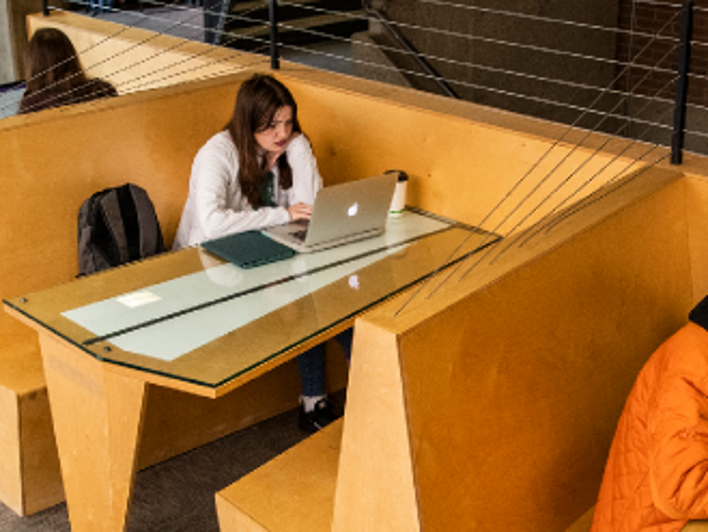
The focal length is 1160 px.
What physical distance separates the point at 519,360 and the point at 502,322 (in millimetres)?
122

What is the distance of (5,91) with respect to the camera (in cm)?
506

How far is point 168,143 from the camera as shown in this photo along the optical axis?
4.34m

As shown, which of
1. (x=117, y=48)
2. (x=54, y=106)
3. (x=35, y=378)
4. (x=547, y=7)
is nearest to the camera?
(x=35, y=378)

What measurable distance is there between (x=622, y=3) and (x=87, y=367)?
19.3ft

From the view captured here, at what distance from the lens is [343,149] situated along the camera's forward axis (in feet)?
14.4

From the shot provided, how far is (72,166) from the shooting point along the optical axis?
4.00 m

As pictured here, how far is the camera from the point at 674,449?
224cm

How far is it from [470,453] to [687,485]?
1.51ft

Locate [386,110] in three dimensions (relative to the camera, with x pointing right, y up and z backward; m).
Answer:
(0.12, 0.55, -4.20)

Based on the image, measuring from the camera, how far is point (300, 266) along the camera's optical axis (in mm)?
3480

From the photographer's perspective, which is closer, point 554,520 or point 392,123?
point 554,520

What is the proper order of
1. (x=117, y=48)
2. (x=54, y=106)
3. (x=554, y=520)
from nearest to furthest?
(x=554, y=520)
(x=54, y=106)
(x=117, y=48)

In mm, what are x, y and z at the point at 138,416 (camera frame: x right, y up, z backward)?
(-568, -401, -3102)

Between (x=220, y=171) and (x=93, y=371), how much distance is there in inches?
38.9

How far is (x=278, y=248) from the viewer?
3582 millimetres

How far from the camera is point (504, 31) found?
7109 mm

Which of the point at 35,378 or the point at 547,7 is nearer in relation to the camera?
the point at 35,378

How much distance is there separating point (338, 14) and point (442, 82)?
1.99 m

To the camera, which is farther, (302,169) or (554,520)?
(302,169)

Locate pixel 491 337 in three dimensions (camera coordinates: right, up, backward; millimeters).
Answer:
(298, -153, -2479)

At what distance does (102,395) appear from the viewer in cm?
316

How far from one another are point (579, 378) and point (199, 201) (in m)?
1.58
